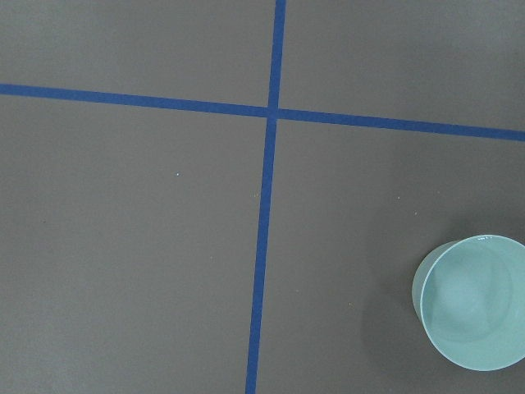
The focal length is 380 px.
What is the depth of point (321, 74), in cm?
37.3
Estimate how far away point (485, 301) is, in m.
0.381
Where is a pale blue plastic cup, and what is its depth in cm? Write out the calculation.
Pixel: (469, 281)
Edge pixels: (468, 238), (468, 368)
Apparent size = 368 - 238 = 130 px
True size ≈ 12.1 cm
Distance from the camera = focal length · true size / apparent size = 380 · 12.1 / 130 = 35.4 cm
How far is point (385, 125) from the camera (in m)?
0.377
